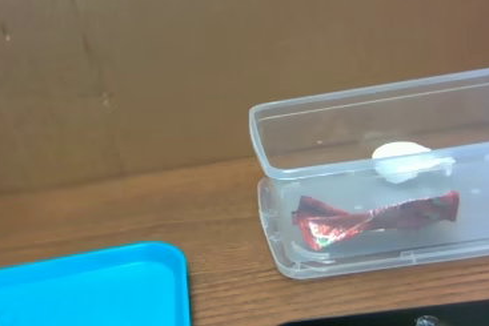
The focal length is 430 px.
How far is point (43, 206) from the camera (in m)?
0.61
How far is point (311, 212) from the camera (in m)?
0.35
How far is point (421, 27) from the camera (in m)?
0.55
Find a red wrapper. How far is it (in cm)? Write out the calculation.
Position in the image: (373, 220)
Edges: (293, 224), (454, 218)
Span in the image = √((454 − 293)² + (224 − 218)²) = 161 px
Physical span ≈ 13.3 cm
Distance = focal length × physical span / span in the image = 430 × 13.3 / 161 = 35.5 cm
